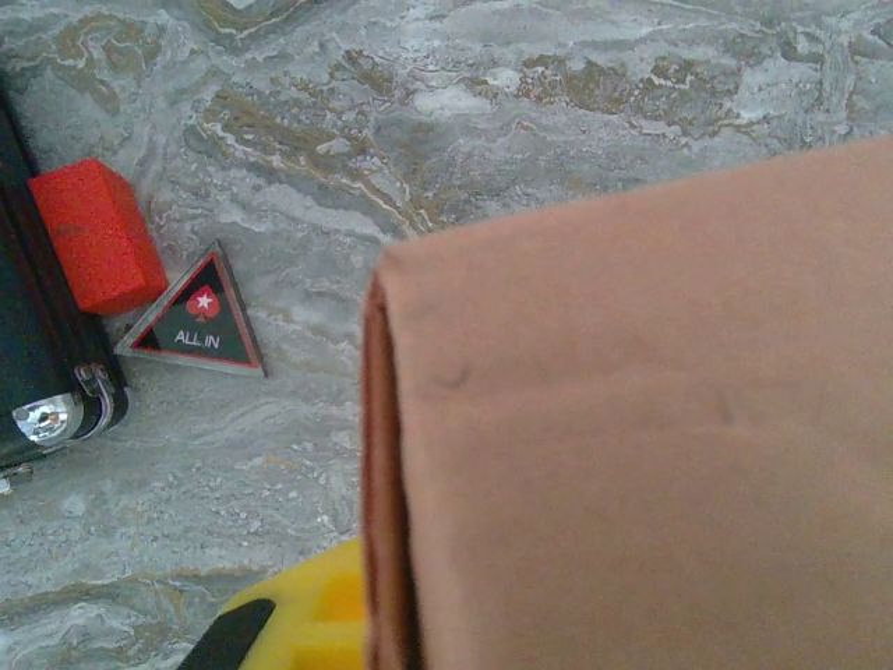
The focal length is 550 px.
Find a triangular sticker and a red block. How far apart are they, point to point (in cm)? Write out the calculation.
Triangular sticker: pixel (197, 327), depth ≈ 25.3 cm
Red block: pixel (88, 208), depth ≈ 23.0 cm
Offset across the image ≈ 6.2 cm
Depth offset = 25.3 - 23.0 = 2.3 cm
Straight-line distance = √(offset across the image² + depth offset²) = √(6.2² + 2.3²) = 6.6 cm
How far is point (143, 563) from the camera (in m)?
0.253
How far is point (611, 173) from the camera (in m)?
0.283
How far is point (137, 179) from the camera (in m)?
0.261
